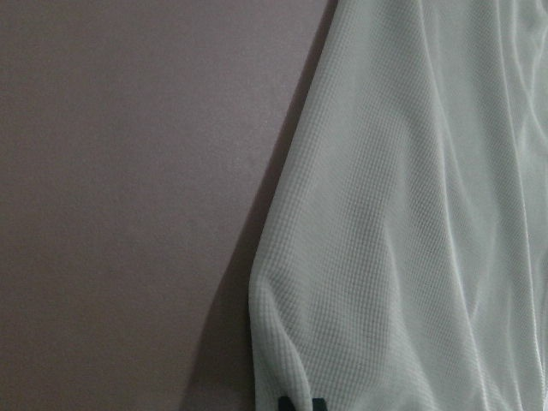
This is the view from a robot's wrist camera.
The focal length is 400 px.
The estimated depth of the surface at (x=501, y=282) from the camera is 298 mm.
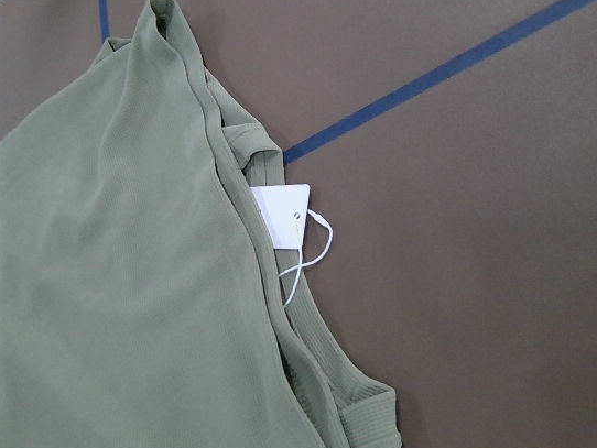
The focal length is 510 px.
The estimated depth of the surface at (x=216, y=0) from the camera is 402 mm.
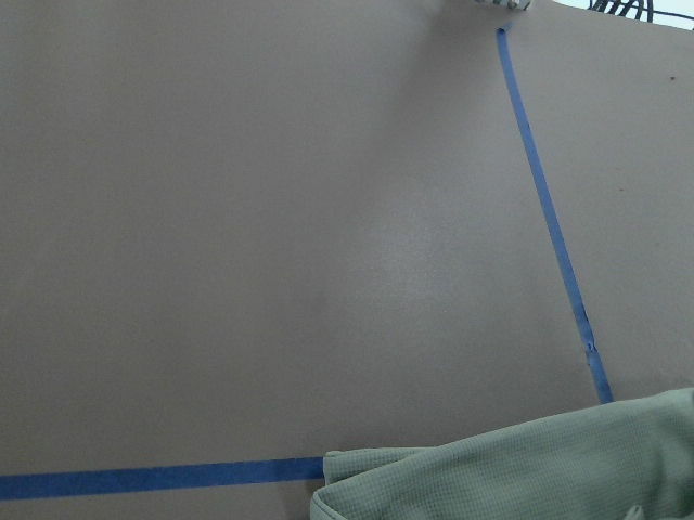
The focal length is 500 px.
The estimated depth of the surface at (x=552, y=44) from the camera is 455 mm.
